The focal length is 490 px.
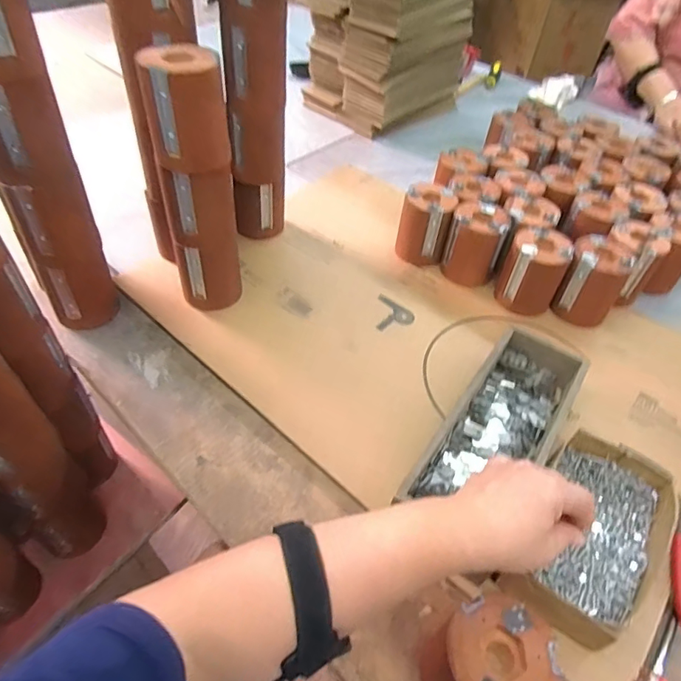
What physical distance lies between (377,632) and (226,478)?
0.207 metres

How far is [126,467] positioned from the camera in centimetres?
74.5

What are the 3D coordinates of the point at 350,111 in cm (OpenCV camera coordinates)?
(2.1, -48.3, 102.5)

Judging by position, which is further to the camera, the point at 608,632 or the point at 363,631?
the point at 363,631

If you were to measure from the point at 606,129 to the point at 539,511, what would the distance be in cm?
86.6

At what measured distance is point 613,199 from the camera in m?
0.740

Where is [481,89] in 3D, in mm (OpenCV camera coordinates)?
(365, -647, 1254)

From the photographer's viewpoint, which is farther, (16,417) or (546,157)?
(546,157)

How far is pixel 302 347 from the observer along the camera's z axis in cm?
63.0

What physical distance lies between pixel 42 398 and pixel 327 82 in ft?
2.805

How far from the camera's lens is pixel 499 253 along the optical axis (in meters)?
0.702

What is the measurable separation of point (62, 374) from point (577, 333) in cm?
67.1

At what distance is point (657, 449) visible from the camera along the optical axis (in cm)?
55.7

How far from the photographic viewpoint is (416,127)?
1094mm

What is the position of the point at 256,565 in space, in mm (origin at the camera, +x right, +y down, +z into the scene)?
(-48, 128, 276)

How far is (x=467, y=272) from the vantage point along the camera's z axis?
0.715m

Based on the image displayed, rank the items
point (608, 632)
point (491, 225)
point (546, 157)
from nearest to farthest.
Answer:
point (608, 632), point (491, 225), point (546, 157)

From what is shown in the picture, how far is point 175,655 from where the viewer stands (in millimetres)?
235

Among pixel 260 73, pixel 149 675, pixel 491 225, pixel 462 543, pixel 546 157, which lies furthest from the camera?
pixel 546 157

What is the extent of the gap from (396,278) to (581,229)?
286 millimetres

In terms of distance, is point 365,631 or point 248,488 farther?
point 248,488

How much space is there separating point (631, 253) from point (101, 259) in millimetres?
687

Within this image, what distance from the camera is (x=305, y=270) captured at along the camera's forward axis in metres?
0.728
